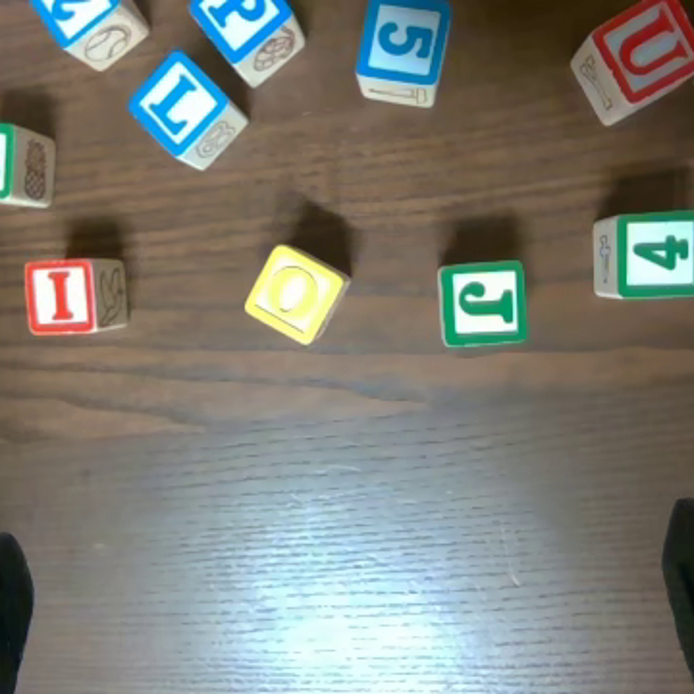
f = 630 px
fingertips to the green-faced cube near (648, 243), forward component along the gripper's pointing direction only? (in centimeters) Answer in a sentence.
The remaining forward travel before the fingers are even with the green-faced cube near (648, 243) is 14.5 centimeters.

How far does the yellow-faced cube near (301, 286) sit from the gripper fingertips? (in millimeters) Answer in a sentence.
From the fingertips, the distance to the yellow-faced cube near (301, 286) comes to 155 millimeters.

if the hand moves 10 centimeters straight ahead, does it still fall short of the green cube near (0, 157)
Yes.

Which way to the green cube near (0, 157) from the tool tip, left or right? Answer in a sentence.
To grasp the green cube near (0, 157), the jaws have to slide left.

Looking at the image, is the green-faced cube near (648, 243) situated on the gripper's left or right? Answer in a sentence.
In this image, the green-faced cube near (648, 243) sits on the gripper's right.

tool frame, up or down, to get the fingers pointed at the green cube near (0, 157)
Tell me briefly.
You'd move up.

